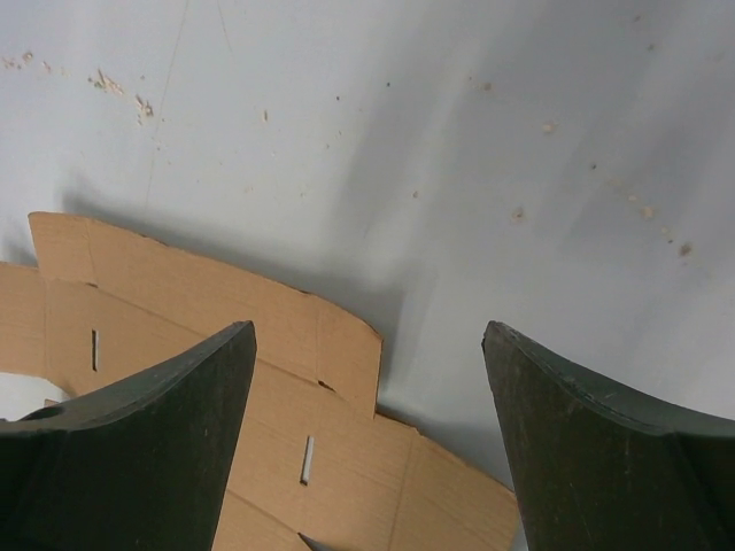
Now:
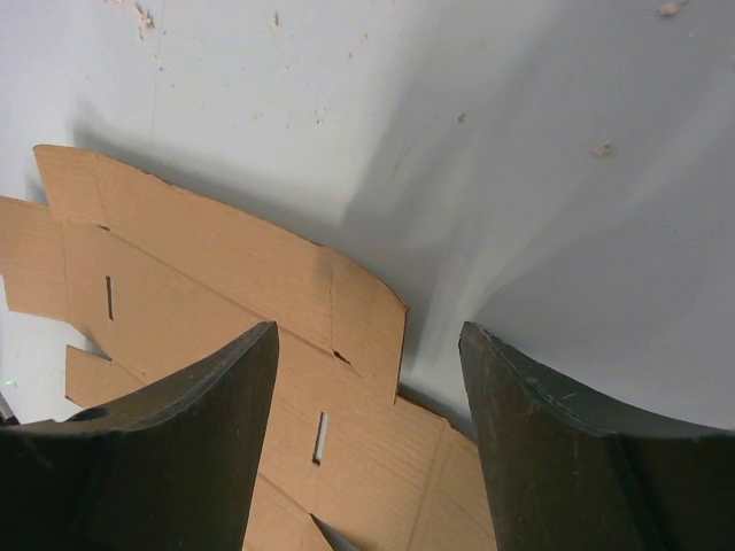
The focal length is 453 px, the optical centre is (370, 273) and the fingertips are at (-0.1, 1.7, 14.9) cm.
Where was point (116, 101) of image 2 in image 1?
[111, 174]
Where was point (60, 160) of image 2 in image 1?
[53, 225]
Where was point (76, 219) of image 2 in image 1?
[65, 278]
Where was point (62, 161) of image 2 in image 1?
[56, 226]
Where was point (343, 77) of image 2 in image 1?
[322, 162]
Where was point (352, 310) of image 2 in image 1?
[334, 345]
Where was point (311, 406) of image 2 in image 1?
[298, 432]
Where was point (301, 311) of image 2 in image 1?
[289, 349]
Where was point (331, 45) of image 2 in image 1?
[312, 138]
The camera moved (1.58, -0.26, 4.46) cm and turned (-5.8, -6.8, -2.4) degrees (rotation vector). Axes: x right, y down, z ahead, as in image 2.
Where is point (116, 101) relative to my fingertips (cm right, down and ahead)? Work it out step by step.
Match in image 1: (111, 174)
Lens distortion: small
Corrected for the turn = (111, 174) rotated by (5.8, 6.8, 2.4) degrees = (177, 122)
Parallax in x = 177 − 116 = 61 px
Pixels from centre = 177 − 370 = -193 px
Depth = (focal length × move right − pixels from centre × move ahead) / parallax = (453 × 1.58 − (-193) × 4.46) / 61 = (715.74 − (-860.78)) / 61 = 1576.52 / 61 = 25.8 cm
Right of the camera = (x − centre x) × depth / focal length = (116 − 370) × 25.8 / 453 = -14.5 cm
Down from the camera = (y − centre y) × depth / focal length = (101 − 273) × 25.8 / 453 = -9.8 cm
Offset = (right, down, depth) − fingertips = (-14.5, -9.8, 25.8) − (-0.1, 1.7, 14.9) = (-14.4, -11.5, 10.9) cm
If I closed now, would that point be between the fingertips? no
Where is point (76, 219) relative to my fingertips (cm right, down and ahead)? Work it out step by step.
Match in image 1: (65, 278)
Lens distortion: small
Corrected for the turn = (65, 278) rotated by (5.8, 6.8, 2.4) degrees = (137, 222)
Parallax in x = 137 − 76 = 61 px
Pixels from centre = 137 − 370 = -233 px
Depth = (focal length × move right − pixels from centre × move ahead) / parallax = (453 × 1.58 − (-233) × 4.46) / 61 = (715.74 − (-1039.18)) / 61 = 1754.92 / 61 = 28.8 cm
Right of the camera = (x − centre x) × depth / focal length = (76 − 370) × 28.8 / 453 = -18.7 cm
Down from the camera = (y − centre y) × depth / focal length = (219 − 273) × 28.8 / 453 = -3.4 cm
Offset = (right, down, depth) − fingertips = (-18.7, -3.4, 28.8) − (-0.1, 1.7, 14.9) = (-18.6, -5.1, 13.9) cm
If I closed now, would that point be between the fingertips? no
